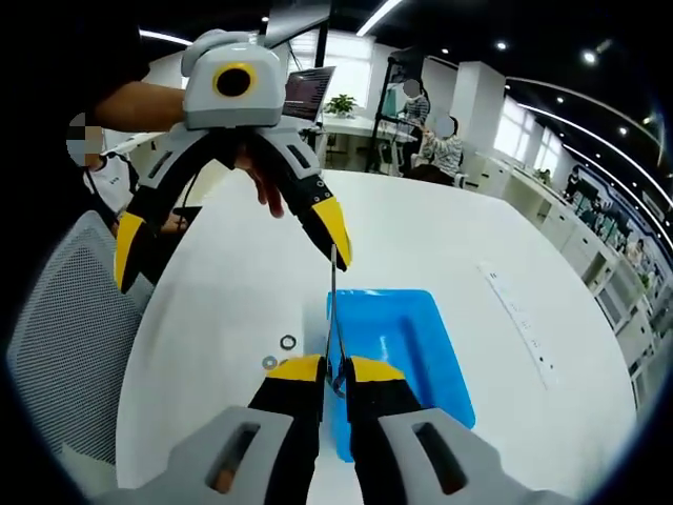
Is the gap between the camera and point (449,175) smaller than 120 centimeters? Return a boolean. False
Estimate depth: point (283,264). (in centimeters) 32.7
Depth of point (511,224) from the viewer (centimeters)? 61.9
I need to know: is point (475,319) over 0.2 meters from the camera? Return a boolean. True
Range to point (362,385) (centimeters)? 7.7
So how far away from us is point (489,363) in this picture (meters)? 0.226
